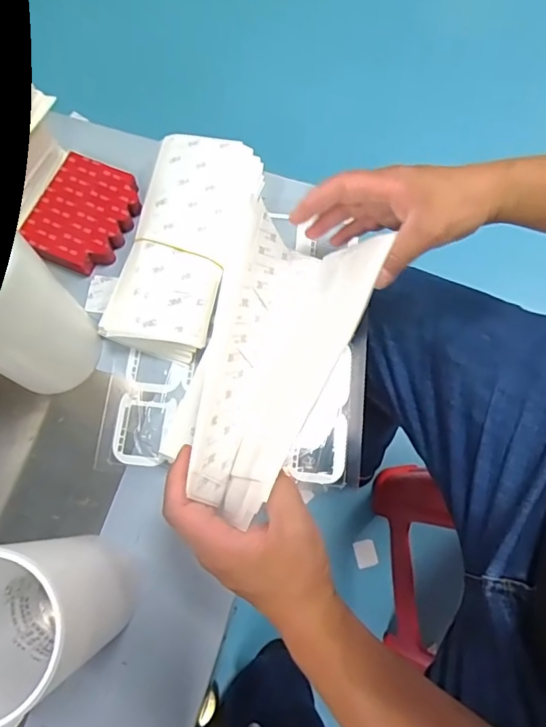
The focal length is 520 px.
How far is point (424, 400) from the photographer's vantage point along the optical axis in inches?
20.95

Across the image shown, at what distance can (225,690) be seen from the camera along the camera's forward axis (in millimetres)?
894

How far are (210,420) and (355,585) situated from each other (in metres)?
0.737

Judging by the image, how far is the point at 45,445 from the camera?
0.462 m

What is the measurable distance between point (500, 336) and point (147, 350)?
1.105 ft

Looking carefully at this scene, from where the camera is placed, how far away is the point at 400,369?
554mm

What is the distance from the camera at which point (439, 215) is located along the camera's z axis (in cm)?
38.5

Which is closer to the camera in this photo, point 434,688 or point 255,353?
point 434,688

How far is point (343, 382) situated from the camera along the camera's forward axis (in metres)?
0.481

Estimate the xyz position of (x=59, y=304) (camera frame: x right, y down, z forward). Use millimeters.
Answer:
(-175, -49, 428)

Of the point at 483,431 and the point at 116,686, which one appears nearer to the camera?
the point at 116,686

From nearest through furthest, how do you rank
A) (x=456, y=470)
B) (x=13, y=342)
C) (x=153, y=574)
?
1. (x=13, y=342)
2. (x=153, y=574)
3. (x=456, y=470)

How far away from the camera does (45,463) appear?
0.458 m

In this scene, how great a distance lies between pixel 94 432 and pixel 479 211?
14.46 inches

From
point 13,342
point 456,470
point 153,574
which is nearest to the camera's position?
point 13,342

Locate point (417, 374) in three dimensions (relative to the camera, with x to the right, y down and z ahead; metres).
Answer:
(0.151, 0.012, 0.542)

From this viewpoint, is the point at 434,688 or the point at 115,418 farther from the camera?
the point at 115,418

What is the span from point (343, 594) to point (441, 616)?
17.5 cm

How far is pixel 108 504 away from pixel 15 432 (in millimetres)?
109

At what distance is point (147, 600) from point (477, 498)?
29.6 cm

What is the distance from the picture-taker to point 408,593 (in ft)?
2.670

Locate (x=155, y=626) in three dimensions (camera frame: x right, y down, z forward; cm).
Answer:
(-9.5, 21.4, 42.2)

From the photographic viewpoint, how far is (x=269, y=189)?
1.781ft
